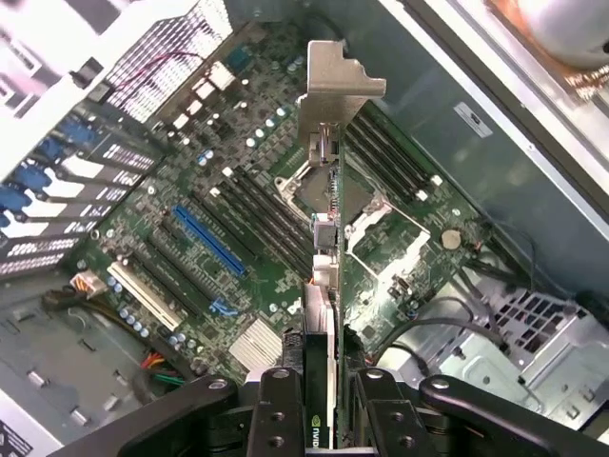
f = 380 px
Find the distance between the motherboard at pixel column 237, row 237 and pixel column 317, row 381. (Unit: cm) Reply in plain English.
Best guess: 24.2 cm.
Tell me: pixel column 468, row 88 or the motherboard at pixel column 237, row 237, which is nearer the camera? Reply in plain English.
That would be pixel column 468, row 88.
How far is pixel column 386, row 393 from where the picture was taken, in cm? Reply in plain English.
Pixel column 386, row 393 sits about 9.5 cm away.
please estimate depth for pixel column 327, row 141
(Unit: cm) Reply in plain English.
Looks like 14.6 cm.
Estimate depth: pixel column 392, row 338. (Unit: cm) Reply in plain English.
About 37.0 cm.
